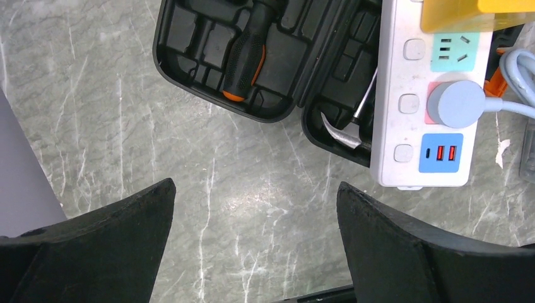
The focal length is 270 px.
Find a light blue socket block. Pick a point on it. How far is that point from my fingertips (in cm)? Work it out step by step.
Where the fingertips would meet: at (255, 185), depth ≈ 14.9 cm
Light blue socket block: at (453, 59), depth ≈ 21.2 cm
Ahead = object depth − fingertip depth = 21.2 − 14.9 = 6.3 cm
Right of the fingertips ≈ 15.3 cm
Down from the fingertips ≈ -9.1 cm
Total distance = √(ahead² + right² + down²) = √(6.3² + 15.3² + (-9.1)²) = 18.9 cm
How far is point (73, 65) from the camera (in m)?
0.287
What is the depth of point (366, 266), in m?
0.103
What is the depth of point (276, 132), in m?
0.297
